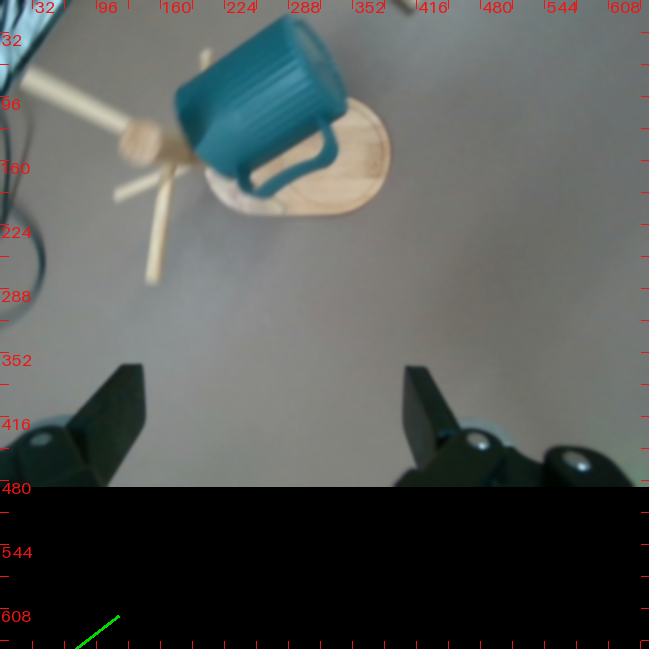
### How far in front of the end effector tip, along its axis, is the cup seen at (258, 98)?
0.133 m

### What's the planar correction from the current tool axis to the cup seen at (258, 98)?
Left by 0.018 m / up by 0.131 m

